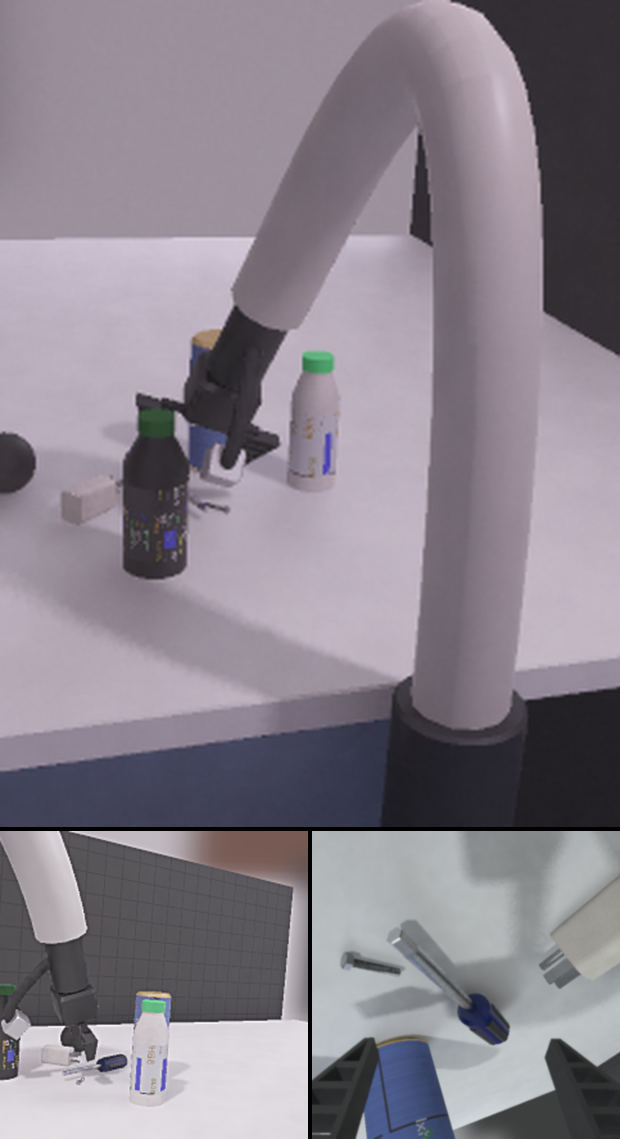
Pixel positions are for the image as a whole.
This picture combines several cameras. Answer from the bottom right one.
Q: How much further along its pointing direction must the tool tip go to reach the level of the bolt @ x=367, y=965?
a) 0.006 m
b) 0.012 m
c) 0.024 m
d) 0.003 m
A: c)
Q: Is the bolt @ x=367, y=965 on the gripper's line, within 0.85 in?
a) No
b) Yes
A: a)
